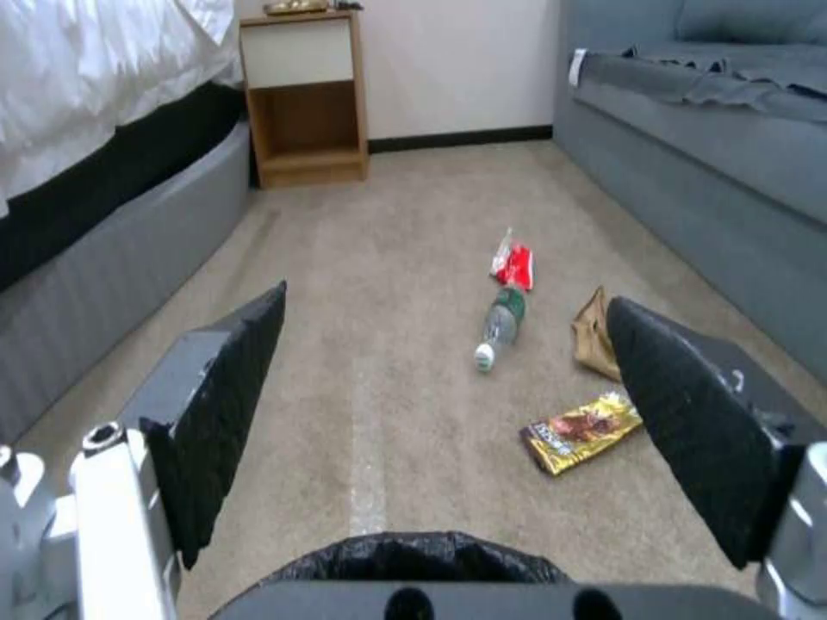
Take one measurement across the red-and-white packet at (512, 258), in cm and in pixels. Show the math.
Real span ≈ 8.7 cm
Opposite edges: (496, 254), (532, 263)
Apparent span = √((532 - 496)² + (263 - 254)²) = 37 px
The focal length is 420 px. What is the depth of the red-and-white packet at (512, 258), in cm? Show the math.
Distance = focal length × real span / apparent span = 420 × 8.7 / 37 = 98.8 cm
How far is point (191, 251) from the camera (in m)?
1.059
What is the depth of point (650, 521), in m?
0.509
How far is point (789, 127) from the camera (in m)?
0.663
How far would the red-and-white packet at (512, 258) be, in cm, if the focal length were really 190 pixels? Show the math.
Distance = focal length × real span / apparent span = 190 × 8.7 / 37 = 44.7 cm
